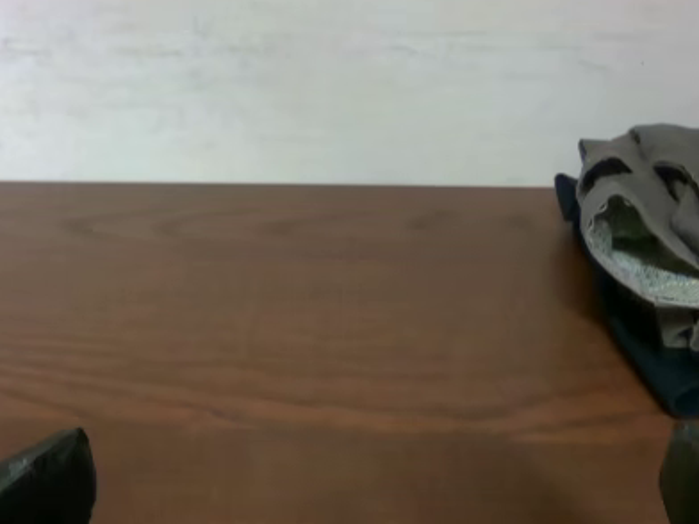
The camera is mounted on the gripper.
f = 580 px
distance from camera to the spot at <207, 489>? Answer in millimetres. About 296 millimetres from the camera.
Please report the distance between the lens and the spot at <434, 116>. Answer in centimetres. Depth: 57.6 centimetres.
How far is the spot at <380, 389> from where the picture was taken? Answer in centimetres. 35.4 centimetres from the camera.
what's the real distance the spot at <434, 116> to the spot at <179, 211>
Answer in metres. Straight line: 0.272 metres.
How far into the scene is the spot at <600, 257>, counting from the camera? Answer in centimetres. It's about 32.7 centimetres away.
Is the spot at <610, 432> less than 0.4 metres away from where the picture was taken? yep
